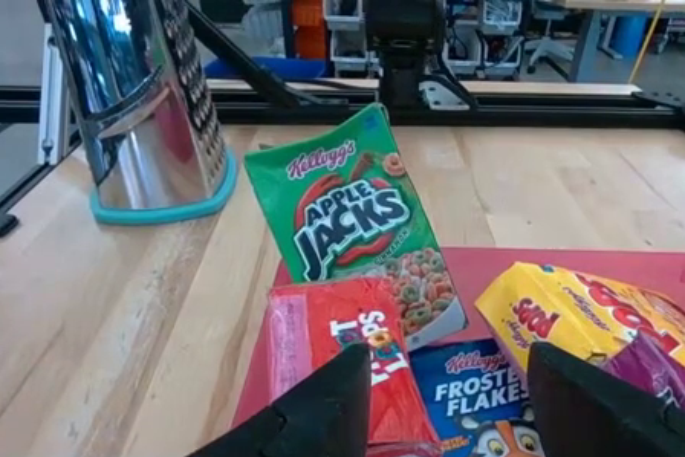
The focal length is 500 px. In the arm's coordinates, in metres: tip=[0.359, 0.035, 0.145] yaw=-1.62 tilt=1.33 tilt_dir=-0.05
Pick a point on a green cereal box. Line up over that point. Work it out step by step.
Green cereal box: pixel (331, 182)
Spot straight below the gripper: (440, 439)
Error right in the image ≈ -0.044 m
Error up in the image ≈ 0.144 m
Image right, in the arm's axes = (cos(yaw), sin(yaw)) = (cos(-1.62), sin(-1.62)) = (-0.049, -0.999)
Image up, in the arm's axes = (-sin(yaw), cos(yaw)) = (0.999, -0.049)
Move = error right · image right + error up · image up = -0.044 · (-0.049, -0.999) + 0.144 · (0.999, -0.049) = (0.146, 0.037) m
New position = tip + move = (0.359, 0.035) + (0.146, 0.037) = (0.505, 0.072) m
Length of the move = √(0.146² + 0.037²) = 0.151 m
Lined up to begin with (within 0.02 m)? 0.151 ≥ 0.02, so no
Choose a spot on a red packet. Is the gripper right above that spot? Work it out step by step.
Red packet: pixel (327, 315)
Spot straight below the gripper: (440, 439)
Error right in the image ≈ -0.033 m
Error up in the image ≈ 0.040 m
Image right, in the arm's axes = (cos(yaw), sin(yaw)) = (cos(-1.62), sin(-1.62)) = (-0.049, -0.999)
Image up, in the arm's axes = (-sin(yaw), cos(yaw)) = (0.999, -0.049)
Move = error right · image right + error up · image up = -0.033 · (-0.049, -0.999) + 0.040 · (0.999, -0.049) = (0.042, 0.031) m
New position = tip + move = (0.359, 0.035) + (0.042, 0.031) = (0.401, 0.066) m
Length of the move = √(0.042² + 0.031²) = 0.052 m
Lined up (within 0.02 m)? 0.052 ≥ 0.02, so no
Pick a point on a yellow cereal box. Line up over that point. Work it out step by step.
Yellow cereal box: pixel (586, 312)
Spot straight below the gripper: (440, 439)
Error right in the image ≈ 0.072 m
Error up in the image ≈ 0.094 m
Image right, in the arm's axes = (cos(yaw), sin(yaw)) = (cos(-1.62), sin(-1.62)) = (-0.049, -0.999)
Image up, in the arm's axes = (-sin(yaw), cos(yaw)) = (0.999, -0.049)
Move = error right · image right + error up · image up = 0.072 · (-0.049, -0.999) + 0.094 · (0.999, -0.049) = (0.090, -0.077) m
New position = tip + move = (0.359, 0.035) + (0.090, -0.077) = (0.449, -0.042) m
Length of the move = √(0.090² + (-0.077)²) = 0.118 m
Lined up to begin with (within 0.02 m)? 0.118 ≥ 0.02, so no
